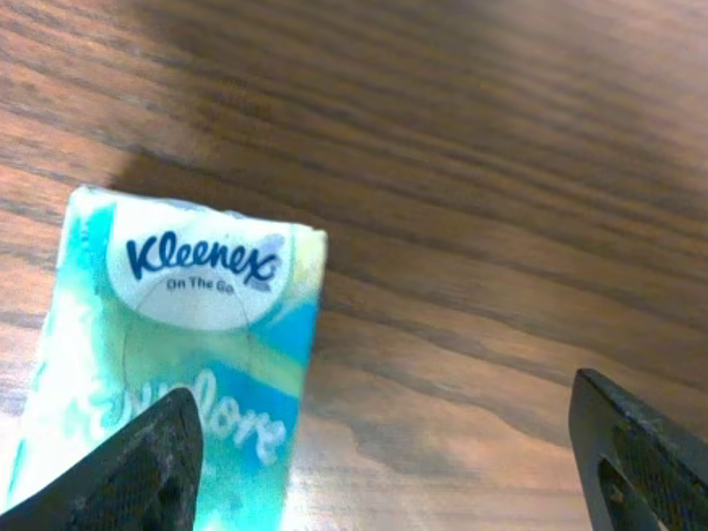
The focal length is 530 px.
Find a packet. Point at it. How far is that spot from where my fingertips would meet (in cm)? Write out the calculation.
Where the fingertips would meet: at (371, 429), depth ≈ 9.5 cm
Packet: at (184, 310), depth ≈ 10.0 cm
Ahead = object depth − fingertip depth = 10.0 − 9.5 = 0.5 cm
Right of the fingertips ≈ -3.5 cm
Down from the fingertips ≈ -2.1 cm
Total distance = √(ahead² + right² + down²) = √(0.5² + (-3.5)² + (-2.1)²) = 4.1 cm
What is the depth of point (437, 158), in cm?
15.1
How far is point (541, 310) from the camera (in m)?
0.157
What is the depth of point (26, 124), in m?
0.124
